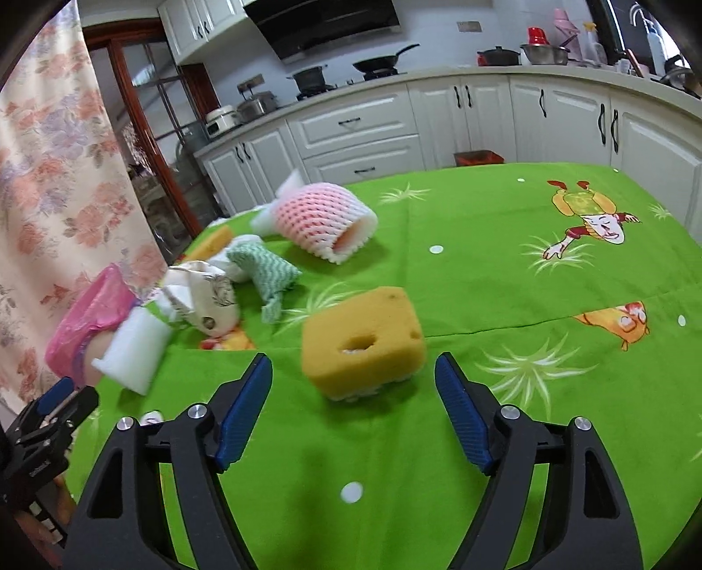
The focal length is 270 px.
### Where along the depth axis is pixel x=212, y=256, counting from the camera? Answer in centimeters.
about 26.8 cm

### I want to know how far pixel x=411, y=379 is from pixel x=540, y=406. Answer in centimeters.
about 7.8 cm

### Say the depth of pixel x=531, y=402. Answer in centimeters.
about 11.3 cm

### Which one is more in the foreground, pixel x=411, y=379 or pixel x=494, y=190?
pixel x=411, y=379

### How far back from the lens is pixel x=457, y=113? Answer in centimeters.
about 118.8 cm

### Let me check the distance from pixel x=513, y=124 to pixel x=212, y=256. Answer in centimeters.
about 165.0 cm

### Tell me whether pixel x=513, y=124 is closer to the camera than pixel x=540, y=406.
no

